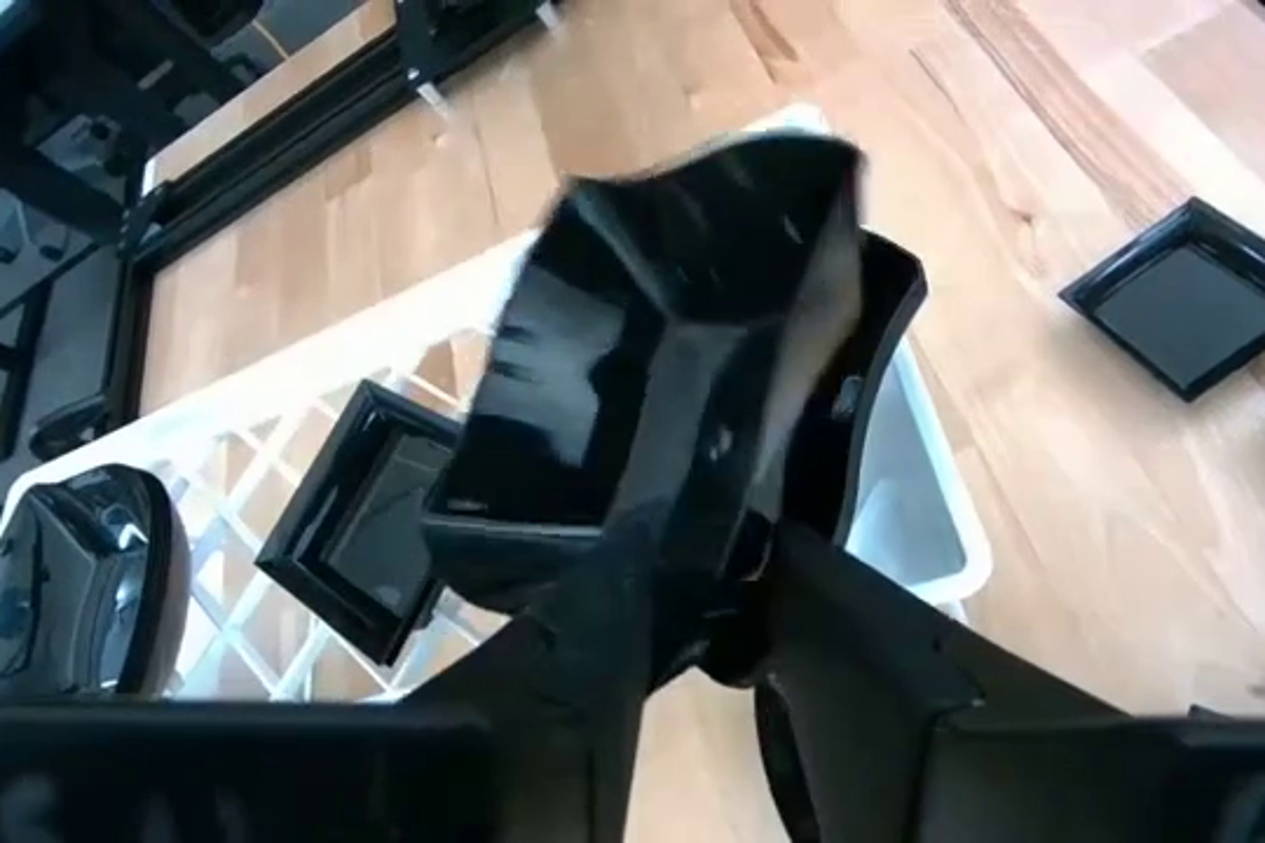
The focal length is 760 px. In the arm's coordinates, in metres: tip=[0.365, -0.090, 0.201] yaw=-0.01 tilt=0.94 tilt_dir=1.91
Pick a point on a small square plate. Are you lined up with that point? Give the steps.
Small square plate: pixel (1200, 293)
Where the gripper would land if it went straight down: (712, 561)
Error right in the image ~ 0.131 m
Error up in the image ~ 0.146 m
Image right, in the arm's axes = (cos(yaw), sin(yaw)) = (cos(-0.01), sin(-0.01)) = (1.000, -0.010)
Image up, in the arm's axes = (-sin(yaw), cos(yaw)) = (0.010, 1.000)
Move = error right * image right + error up * image up = 0.131 * (1.000, -0.010) + 0.146 * (0.010, 1.000) = (0.132, 0.145) m
New position = tip + move = (0.365, -0.090) + (0.132, 0.145) = (0.497, 0.055) m
Length of the move = sqrt(0.132**2 + 0.145**2) = 0.196 m
Lined up (within 0.02 m)? 0.196 >= 0.02, so no
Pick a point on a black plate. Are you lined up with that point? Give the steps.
Black plate: pixel (345, 549)
Where the gripper would land if it went straight down: (712, 561)
Error right in the image ~ -0.129 m
Error up in the image ~ 0.040 m
Image right, in the arm's axes = (cos(yaw), sin(yaw)) = (cos(-0.01), sin(-0.01)) = (1.000, -0.010)
Image up, in the arm's axes = (-sin(yaw), cos(yaw)) = (0.010, 1.000)
Move = error right * image right + error up * image up = -0.129 * (1.000, -0.010) + 0.040 * (0.010, 1.000) = (-0.129, 0.041) m
New position = tip + move = (0.365, -0.090) + (-0.129, 0.041) = (0.236, -0.049) m
Length of the move = sqrt((-0.129)**2 + 0.041**2) = 0.135 m
Lined up (within 0.02 m)? 0.135 >= 0.02, so no
